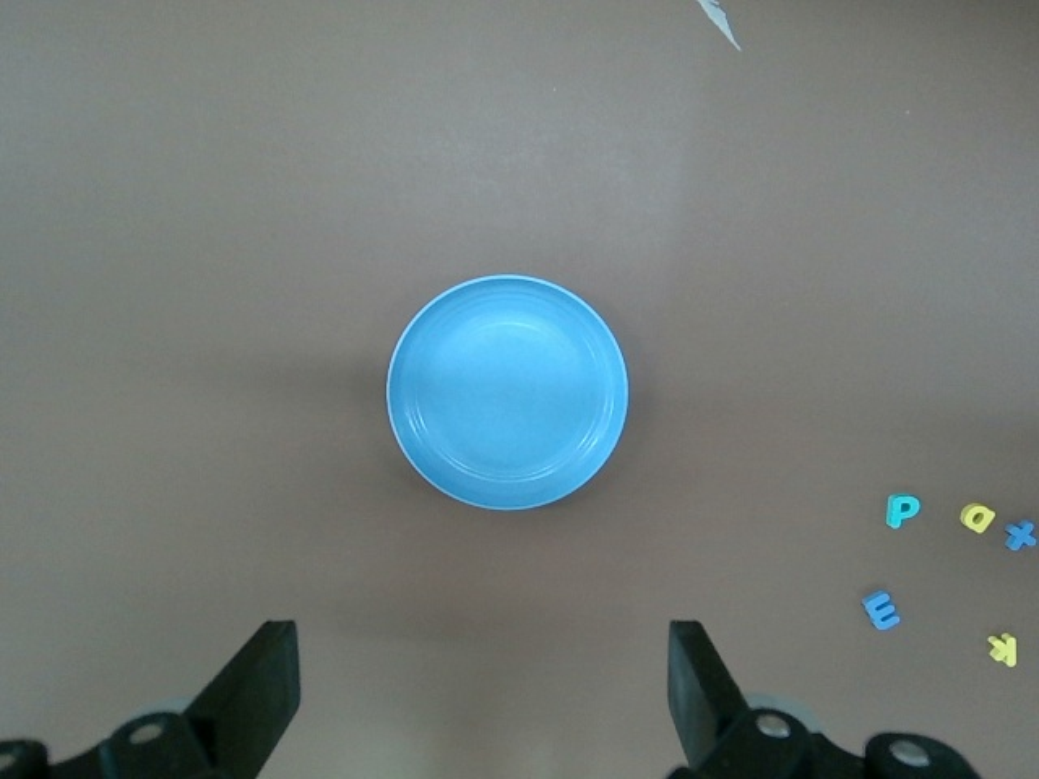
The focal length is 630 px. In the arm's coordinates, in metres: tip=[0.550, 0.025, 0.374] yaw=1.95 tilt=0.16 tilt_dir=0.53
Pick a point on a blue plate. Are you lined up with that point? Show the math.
Blue plate: at (505, 393)
Going straight down, the gripper lands at: (500, 360)
Gap right in the image ~ 0.003 m
Gap up in the image ~ -0.028 m
Image right, in the arm's axes = (cos(yaw), sin(yaw)) = (cos(1.95), sin(1.95)) = (-0.370, 0.929)
Image up, in the arm's axes = (-sin(yaw), cos(yaw)) = (-0.929, -0.370)
Move = gap right * image right + gap up * image up = 0.003 * (-0.370, 0.929) + (-0.028) * (-0.929, -0.370) = (0.025, 0.013) m
Target = tip + move = (0.550, 0.025) + (0.025, 0.013) = (0.575, 0.038) m
Distance to move = sqrt(0.025**2 + 0.013**2) = 0.028 m
Lined up (within 0.02 m)? 0.028 >= 0.02, so no
